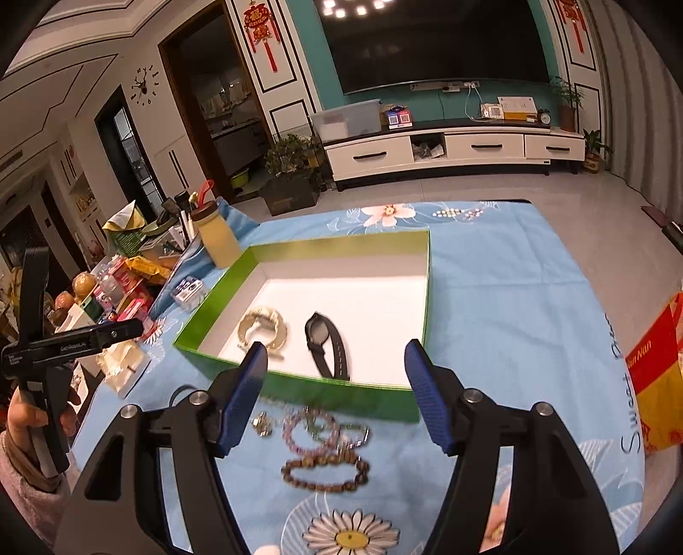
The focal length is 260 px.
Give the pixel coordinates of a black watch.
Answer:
(327,348)

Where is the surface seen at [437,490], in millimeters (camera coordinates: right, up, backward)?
(80, -171, -148)

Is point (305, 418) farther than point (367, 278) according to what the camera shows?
No

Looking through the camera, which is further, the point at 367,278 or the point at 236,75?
the point at 236,75

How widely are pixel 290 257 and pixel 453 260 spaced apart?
0.243 meters

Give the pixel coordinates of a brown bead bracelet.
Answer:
[325, 468]

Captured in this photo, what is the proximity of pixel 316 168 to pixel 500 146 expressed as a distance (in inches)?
54.85

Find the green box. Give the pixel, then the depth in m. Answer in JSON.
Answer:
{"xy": [307, 391], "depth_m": 0.207}

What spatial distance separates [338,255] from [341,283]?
44 mm

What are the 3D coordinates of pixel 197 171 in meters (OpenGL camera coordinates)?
(-1.507, 1.139, -2.358)

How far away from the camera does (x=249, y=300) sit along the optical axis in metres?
0.403

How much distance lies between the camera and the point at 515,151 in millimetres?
1371

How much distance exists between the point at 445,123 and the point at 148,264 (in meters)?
1.870

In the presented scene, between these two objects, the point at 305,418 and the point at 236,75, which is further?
the point at 236,75

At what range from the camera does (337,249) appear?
0.359 m

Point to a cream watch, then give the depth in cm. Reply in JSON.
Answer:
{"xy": [263, 329], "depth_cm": 34.9}

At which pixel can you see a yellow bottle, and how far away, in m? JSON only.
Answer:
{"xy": [216, 239], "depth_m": 0.500}

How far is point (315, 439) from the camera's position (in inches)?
8.45

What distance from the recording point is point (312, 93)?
66.65 inches

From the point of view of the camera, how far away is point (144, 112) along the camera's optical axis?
191.3 cm

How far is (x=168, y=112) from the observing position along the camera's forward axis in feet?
6.264

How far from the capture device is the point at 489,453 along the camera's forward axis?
0.049m
